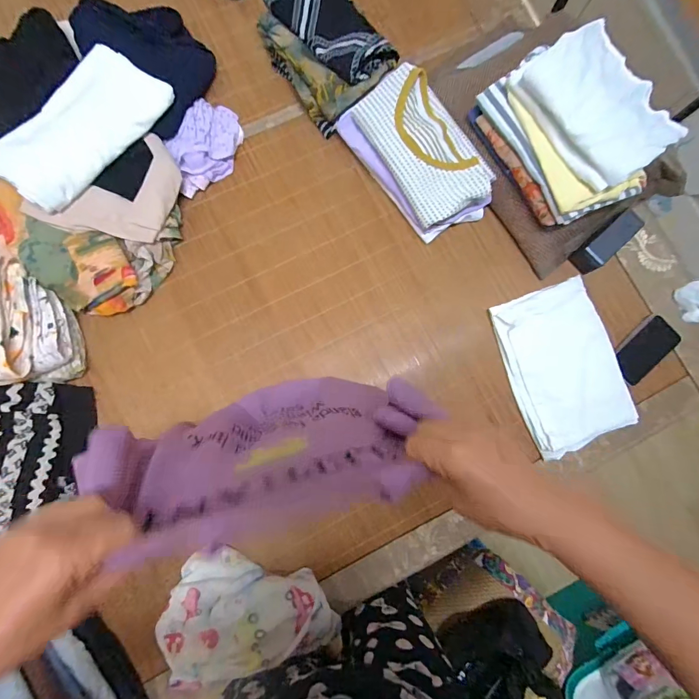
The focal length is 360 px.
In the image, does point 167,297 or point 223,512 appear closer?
point 223,512

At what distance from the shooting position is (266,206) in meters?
0.718

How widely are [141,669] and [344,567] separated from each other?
0.384 meters

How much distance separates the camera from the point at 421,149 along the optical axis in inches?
26.07

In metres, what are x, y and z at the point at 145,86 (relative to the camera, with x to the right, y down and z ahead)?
(-0.356, -0.458, 0.643)

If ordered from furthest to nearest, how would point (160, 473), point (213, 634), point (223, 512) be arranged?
point (213, 634), point (160, 473), point (223, 512)

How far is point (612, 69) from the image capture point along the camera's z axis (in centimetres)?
57.5

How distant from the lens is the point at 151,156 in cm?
64.8

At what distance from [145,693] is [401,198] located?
0.989 meters

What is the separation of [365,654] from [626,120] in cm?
89.4

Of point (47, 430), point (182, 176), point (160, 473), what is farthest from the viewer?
point (182, 176)

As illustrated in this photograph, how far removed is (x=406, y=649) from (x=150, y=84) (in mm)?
1018

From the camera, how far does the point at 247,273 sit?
0.702 meters

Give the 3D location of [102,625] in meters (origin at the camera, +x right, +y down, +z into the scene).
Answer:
(-0.416, 0.465, 0.582)

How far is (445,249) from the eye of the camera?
0.719 m

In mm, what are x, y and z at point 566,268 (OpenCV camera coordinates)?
(427, -159, 712)

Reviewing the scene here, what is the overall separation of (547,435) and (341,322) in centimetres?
43.0

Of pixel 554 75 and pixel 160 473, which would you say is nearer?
pixel 160 473

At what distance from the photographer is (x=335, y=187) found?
0.733 metres

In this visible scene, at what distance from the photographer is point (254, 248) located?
70.5 centimetres

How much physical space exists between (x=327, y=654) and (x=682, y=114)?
1.556 meters

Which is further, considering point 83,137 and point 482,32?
point 482,32

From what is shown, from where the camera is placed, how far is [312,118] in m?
0.728
